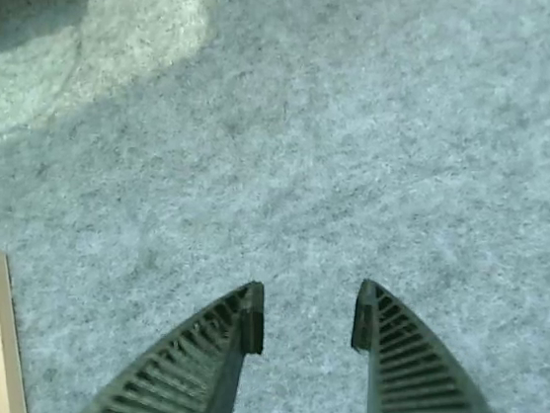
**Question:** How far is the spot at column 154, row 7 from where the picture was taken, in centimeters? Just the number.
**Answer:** 25.3

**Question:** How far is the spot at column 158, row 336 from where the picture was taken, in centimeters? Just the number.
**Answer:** 18.2

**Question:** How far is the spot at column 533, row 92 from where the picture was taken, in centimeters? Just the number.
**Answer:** 17.5

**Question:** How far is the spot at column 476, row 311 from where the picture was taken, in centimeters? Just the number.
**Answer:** 15.2

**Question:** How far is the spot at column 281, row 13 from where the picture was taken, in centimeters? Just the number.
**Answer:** 22.6

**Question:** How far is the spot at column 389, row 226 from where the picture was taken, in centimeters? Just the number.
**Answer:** 17.2

